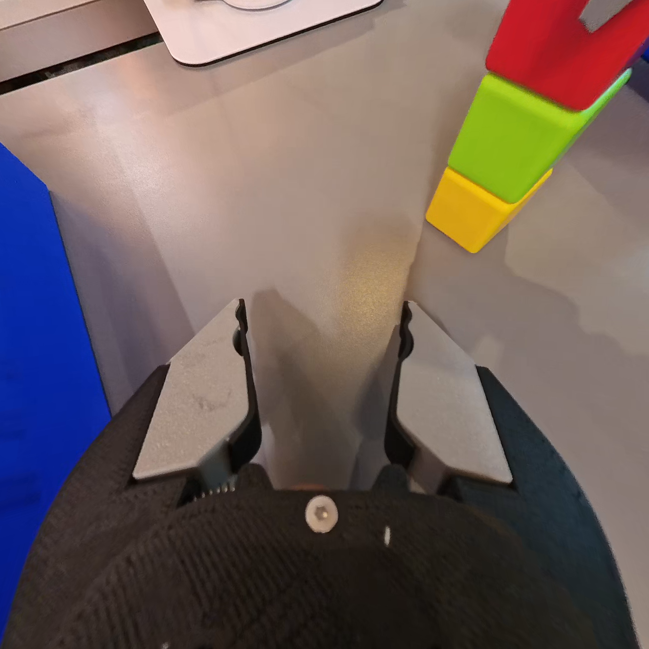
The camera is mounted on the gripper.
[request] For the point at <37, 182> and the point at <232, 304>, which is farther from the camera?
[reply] The point at <37, 182> sits farther back.
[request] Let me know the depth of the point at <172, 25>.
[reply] 267 millimeters from the camera.
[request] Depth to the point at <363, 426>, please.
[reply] Estimated at 145 millimeters.
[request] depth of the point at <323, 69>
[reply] Looks like 243 millimeters.
